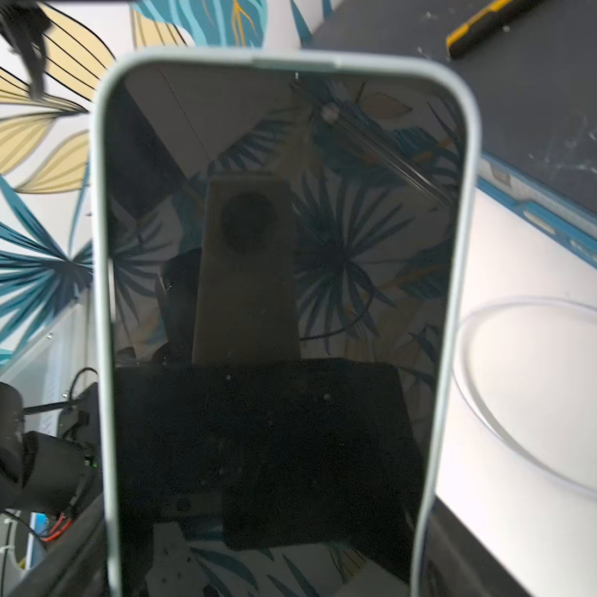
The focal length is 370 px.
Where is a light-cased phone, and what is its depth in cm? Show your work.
Location: (271, 315)
Endpoints: (98, 337), (452, 339)
Span in pixels = √((452 − 98)² + (339 − 337)²) = 354 px
True span ≈ 7.2 cm
Distance = focal length × true span ÷ span in pixels = 370 × 7.2 ÷ 354 = 7.5 cm
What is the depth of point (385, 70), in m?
0.069
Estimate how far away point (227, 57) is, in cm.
6.6
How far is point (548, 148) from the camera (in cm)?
21.5
